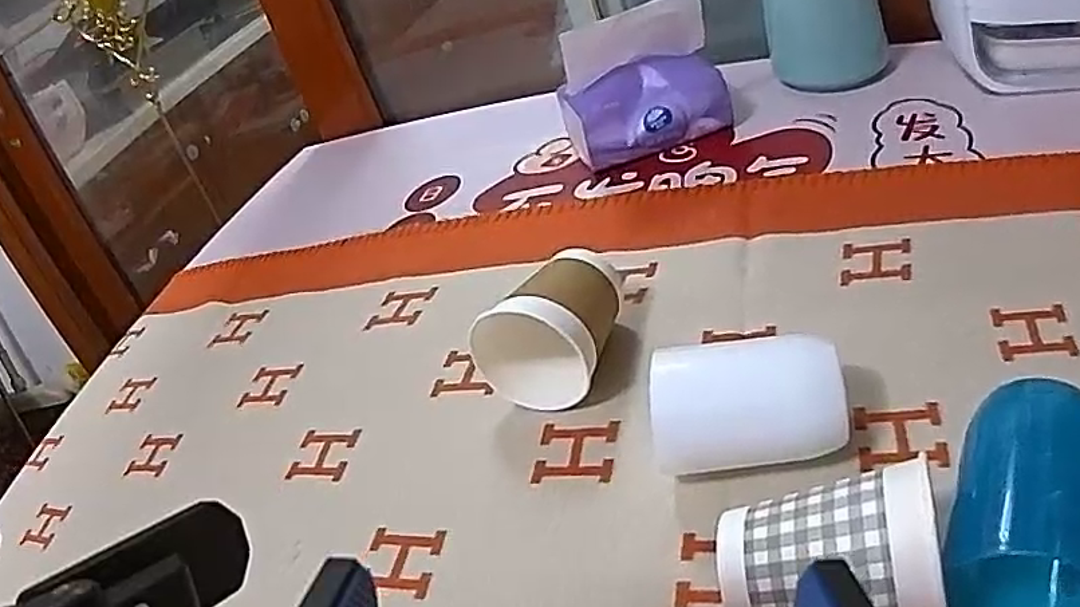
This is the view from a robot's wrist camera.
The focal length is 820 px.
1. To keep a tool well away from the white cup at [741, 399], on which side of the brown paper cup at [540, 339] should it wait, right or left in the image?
left
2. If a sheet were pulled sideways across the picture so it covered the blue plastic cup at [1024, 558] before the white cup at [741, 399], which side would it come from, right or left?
right
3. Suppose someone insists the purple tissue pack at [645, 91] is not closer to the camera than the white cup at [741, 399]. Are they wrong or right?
right
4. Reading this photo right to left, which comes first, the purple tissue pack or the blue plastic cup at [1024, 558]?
the blue plastic cup
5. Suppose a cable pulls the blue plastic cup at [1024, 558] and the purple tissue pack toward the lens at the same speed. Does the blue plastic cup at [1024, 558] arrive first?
yes
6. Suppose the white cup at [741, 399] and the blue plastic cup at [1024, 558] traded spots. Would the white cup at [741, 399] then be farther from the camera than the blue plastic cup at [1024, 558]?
no
